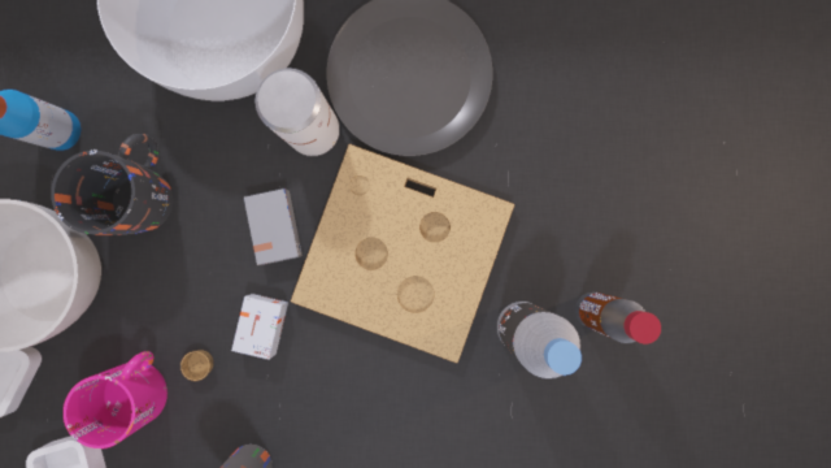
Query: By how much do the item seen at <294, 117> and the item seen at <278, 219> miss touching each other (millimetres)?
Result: 49
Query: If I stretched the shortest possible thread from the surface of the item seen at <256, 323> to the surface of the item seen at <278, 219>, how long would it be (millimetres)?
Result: 39
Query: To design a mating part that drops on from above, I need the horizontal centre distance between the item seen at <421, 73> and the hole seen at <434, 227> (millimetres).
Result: 193
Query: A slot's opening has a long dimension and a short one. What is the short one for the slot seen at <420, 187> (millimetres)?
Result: 13
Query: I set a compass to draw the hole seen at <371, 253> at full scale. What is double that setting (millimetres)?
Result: 40
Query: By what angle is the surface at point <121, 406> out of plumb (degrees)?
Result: 90
